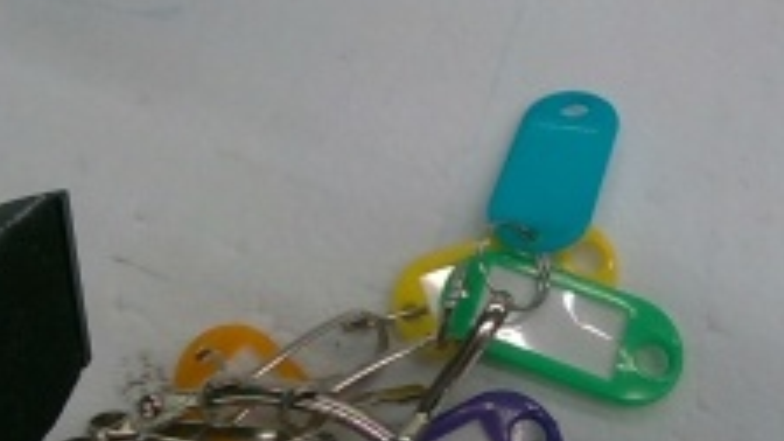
(1) If a robot asked for the rightmost of the teal tag near (554, 169) and the orange tag near (222, 355) picked the teal tag near (554, 169), did it make a mistake?
1) yes
2) no
Solution: 2) no
(2) If the camera had to dodge the green tag near (572, 330), which way should it dodge, right or left?
1) right
2) left
Solution: 2) left
(3) If I'm looking into the lens and want the orange tag near (222, 355) moved next to the teal tag near (554, 169), do I move it to my right or left?
1) left
2) right
Solution: 1) left
